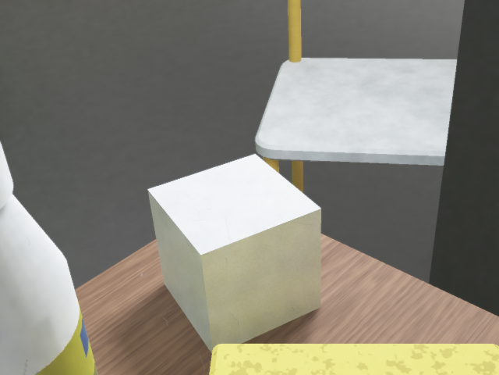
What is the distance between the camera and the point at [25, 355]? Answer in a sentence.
That's 13.7 centimeters.

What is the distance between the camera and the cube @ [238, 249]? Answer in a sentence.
That's 22.1 centimeters.

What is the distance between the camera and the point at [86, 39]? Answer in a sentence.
That's 303.0 centimeters.

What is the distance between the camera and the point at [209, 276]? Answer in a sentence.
That's 22.0 centimeters.

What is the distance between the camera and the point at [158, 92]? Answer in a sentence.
That's 244.6 centimeters.

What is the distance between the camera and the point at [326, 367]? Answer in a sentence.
That's 19.6 centimeters.

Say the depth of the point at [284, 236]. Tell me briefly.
Around 23.0 centimeters.

